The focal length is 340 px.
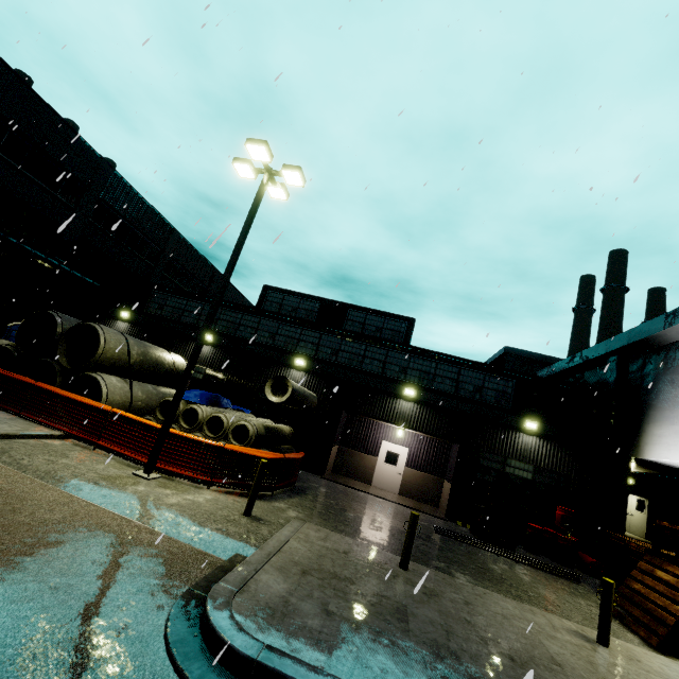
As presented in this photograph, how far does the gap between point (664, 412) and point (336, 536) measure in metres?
14.7

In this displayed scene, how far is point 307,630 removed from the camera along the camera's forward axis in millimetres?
4434

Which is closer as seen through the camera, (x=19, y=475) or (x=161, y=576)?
(x=161, y=576)

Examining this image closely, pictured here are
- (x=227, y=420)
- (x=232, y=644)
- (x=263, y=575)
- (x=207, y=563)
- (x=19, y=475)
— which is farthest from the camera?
(x=227, y=420)

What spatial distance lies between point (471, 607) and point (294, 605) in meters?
3.98

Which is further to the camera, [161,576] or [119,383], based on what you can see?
[119,383]

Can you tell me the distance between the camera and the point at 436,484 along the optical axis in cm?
1819

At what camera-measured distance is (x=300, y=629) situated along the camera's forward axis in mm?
4418

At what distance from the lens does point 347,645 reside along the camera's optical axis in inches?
173

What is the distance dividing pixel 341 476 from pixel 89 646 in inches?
620

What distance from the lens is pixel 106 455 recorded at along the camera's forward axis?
9805 mm

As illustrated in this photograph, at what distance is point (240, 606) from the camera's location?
14.8 ft

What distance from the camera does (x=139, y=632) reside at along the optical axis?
154 inches

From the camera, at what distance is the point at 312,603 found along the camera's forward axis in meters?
5.12

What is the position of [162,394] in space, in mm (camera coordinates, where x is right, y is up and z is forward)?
(-8085, -2501, 15539)

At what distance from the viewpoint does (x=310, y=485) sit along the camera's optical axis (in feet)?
46.8

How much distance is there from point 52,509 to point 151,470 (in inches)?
119

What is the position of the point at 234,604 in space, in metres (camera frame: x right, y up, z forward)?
(-1.39, -3.53, 4.53)

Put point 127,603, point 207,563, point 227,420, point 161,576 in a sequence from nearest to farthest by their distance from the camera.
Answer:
point 127,603
point 161,576
point 207,563
point 227,420

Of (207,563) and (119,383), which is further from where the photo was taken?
(119,383)

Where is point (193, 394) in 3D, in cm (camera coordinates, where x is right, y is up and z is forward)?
(-611, -229, 1421)

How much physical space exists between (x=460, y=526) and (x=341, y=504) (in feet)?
21.2

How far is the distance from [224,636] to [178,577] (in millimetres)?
1814
